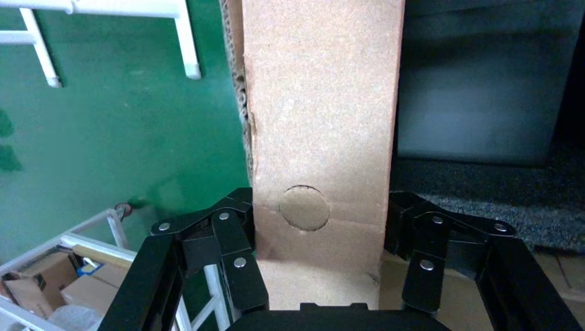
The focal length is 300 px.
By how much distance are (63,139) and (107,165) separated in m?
0.328

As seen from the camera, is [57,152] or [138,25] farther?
[57,152]

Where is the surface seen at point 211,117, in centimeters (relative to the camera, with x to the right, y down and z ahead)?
(-33.0, -20.8, 121.1)

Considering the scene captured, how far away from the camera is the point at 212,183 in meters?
1.392

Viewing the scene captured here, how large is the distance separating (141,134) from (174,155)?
0.204 meters

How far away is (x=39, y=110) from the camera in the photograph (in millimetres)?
1681

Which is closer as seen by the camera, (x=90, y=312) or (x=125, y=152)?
(x=90, y=312)

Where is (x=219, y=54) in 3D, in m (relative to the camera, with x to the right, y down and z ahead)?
(-0.265, -0.411, 1.067)

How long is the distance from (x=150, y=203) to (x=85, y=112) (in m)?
0.566

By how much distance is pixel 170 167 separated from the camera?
146.3 cm

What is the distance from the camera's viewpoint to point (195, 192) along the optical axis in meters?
1.469

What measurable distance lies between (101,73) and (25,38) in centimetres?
43.2

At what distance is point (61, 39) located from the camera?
4.447 ft

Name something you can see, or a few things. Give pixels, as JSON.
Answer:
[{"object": "dark foam", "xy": [483, 200]}, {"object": "small box", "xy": [321, 138]}]

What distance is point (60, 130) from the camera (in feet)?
5.562

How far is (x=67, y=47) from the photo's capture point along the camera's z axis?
4.478 feet

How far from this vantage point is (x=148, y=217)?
68.83 inches
